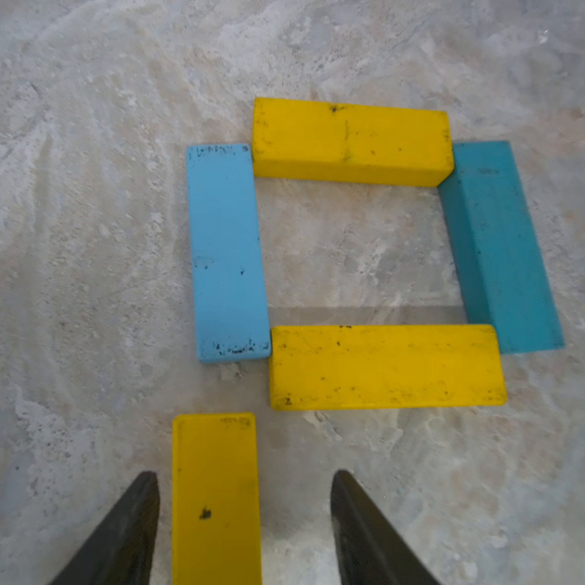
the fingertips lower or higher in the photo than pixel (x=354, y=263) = lower
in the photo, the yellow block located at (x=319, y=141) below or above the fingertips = above
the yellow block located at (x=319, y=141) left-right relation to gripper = right
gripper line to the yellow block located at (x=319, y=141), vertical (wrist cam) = 3.2 in up
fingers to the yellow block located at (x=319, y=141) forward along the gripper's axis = 3.8 in
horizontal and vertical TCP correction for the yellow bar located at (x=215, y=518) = 0.4 in left, then 0.9 in down
